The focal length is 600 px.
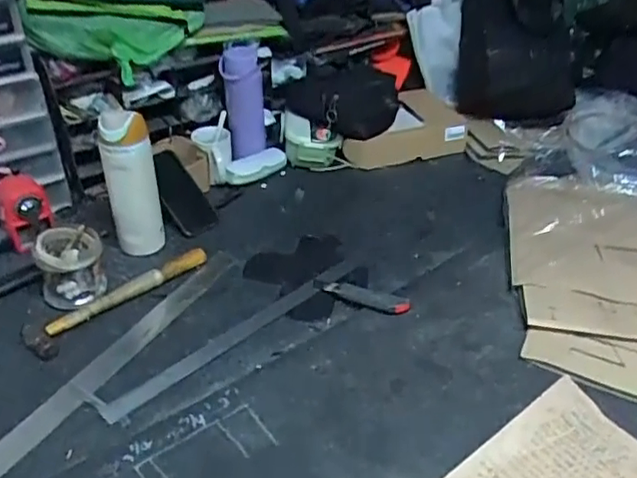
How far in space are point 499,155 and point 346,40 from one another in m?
0.445

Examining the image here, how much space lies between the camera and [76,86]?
3.772ft

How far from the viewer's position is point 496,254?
1.082 m

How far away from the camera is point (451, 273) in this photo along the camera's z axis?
105.5cm

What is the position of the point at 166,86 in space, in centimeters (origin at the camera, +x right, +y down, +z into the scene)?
(-29.1, -29.2, 115.8)

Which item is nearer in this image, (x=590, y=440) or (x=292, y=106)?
(x=590, y=440)

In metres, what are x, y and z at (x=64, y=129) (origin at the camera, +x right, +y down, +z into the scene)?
(-0.443, -0.190, 1.060)

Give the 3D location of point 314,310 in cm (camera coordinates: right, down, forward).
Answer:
(-0.7, 11.6, 97.6)

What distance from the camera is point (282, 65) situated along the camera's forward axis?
1.241 m

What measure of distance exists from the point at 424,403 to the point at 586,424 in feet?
0.690

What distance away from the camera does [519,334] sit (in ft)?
3.063

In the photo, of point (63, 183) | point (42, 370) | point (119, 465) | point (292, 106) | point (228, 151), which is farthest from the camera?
point (292, 106)

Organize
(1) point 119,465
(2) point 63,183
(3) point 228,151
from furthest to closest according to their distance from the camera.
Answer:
1. (3) point 228,151
2. (2) point 63,183
3. (1) point 119,465

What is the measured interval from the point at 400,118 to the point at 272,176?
1.174 ft

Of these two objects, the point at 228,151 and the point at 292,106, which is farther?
the point at 292,106

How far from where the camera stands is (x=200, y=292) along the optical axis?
100.5 centimetres

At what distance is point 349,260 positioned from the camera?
3.498ft

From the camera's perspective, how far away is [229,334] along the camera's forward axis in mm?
946

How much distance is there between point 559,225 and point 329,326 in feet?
1.454

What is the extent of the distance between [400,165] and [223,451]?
2.692 ft

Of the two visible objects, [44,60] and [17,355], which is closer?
[17,355]

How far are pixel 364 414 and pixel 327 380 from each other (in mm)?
76

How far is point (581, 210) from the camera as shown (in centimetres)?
106.0
